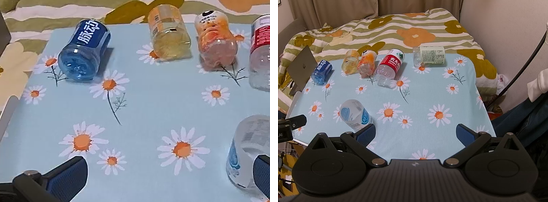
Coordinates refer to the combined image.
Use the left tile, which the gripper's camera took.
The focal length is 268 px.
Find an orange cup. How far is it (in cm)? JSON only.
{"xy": [215, 40], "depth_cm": 38.1}
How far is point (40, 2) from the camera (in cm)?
89.3
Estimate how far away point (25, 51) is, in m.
0.757
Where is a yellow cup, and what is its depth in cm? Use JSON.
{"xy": [168, 32], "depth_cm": 39.4}
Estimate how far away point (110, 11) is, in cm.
87.1
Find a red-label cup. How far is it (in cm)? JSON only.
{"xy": [269, 54], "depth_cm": 36.4}
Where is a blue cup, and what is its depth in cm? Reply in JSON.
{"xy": [84, 50], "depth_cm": 37.4}
